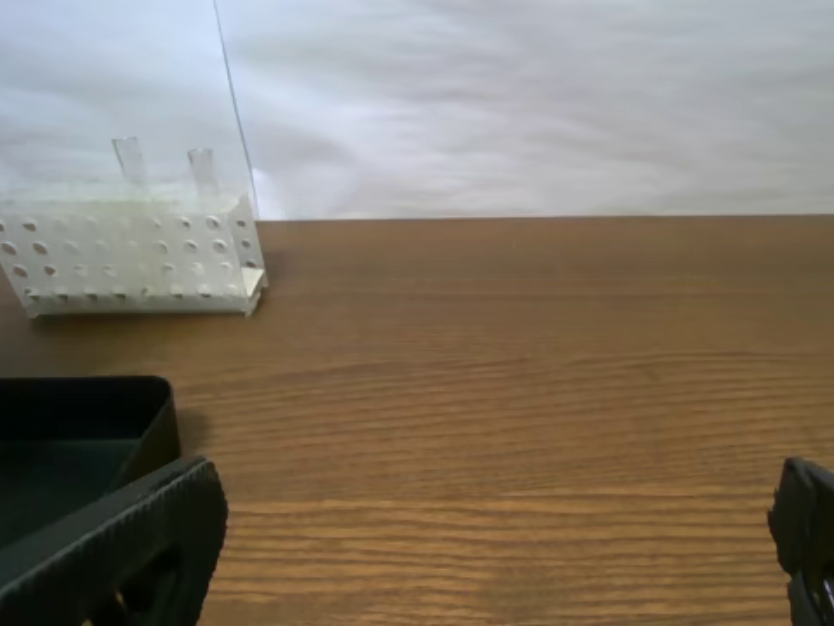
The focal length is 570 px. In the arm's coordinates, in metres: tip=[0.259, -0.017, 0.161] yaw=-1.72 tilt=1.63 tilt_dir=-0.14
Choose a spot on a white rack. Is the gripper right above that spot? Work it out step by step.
White rack: pixel (125, 253)
Going straight down, the gripper lands: below the image
Error right in the image ≈ -0.300 m
Error up in the image ≈ 0.299 m
Image right, in the arm's axes = (cos(yaw), sin(yaw)) = (cos(-1.72), sin(-1.72)) = (-0.149, -0.989)
Image up, in the arm's axes = (-sin(yaw), cos(yaw)) = (0.989, -0.149)
Move = error right × image right + error up × image up = -0.300 × (-0.149, -0.989) + 0.299 × (0.989, -0.149) = (0.340, 0.252) m
Goal = tip + move = (0.259, -0.017) + (0.340, 0.252) = (0.599, 0.235) m
Distance to move = √(0.340² + 0.252²) = 0.423 m
Lined up (within 0.02 m)? 0.423 ≥ 0.02, so no
